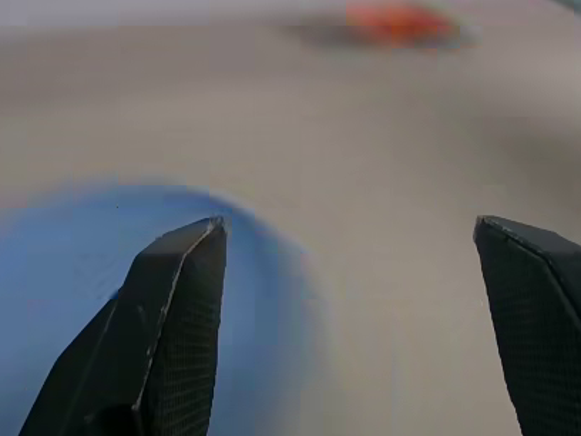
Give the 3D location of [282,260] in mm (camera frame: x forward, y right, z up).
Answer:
(274, -4, -20)

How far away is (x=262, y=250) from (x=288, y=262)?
1.4 centimetres

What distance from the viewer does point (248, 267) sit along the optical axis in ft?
0.906

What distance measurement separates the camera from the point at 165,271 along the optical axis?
0.076 metres

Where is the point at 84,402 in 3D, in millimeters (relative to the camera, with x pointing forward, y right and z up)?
(61, -22, -20)

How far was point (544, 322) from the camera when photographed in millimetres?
75

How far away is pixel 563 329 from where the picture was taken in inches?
2.75

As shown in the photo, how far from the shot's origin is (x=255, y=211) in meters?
0.325

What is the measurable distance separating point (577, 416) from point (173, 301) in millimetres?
51

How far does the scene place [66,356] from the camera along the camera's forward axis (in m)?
0.068

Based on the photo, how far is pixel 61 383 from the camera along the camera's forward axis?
0.065m

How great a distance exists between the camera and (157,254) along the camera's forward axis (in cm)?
8.0

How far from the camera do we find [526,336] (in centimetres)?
8.2

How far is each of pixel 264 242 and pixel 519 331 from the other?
204 millimetres

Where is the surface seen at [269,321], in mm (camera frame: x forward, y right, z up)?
(249, -9, -45)
